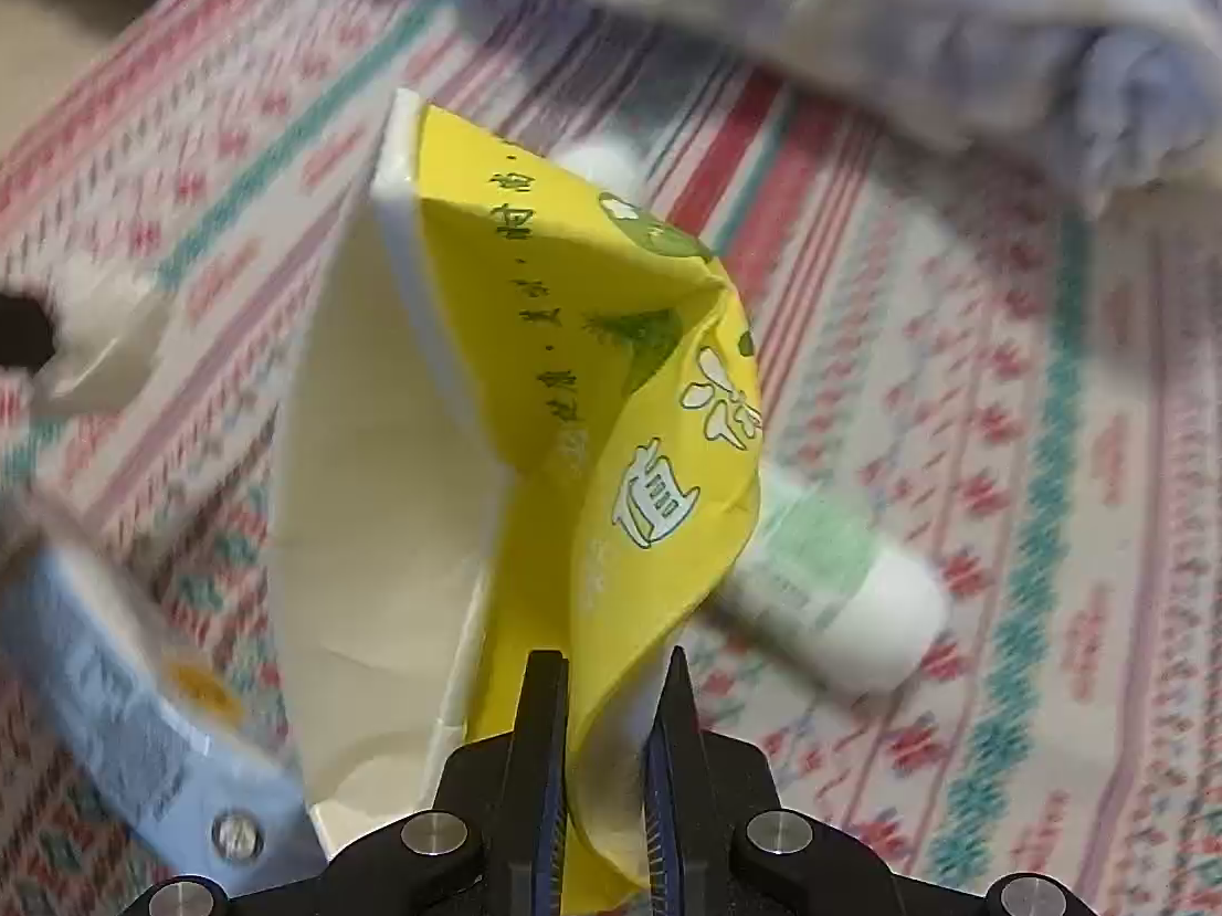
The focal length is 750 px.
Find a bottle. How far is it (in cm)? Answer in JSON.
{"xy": [833, 593], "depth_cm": 16.4}
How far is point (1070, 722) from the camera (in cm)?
17.5
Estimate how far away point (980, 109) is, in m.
0.229
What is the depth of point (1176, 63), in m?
0.165
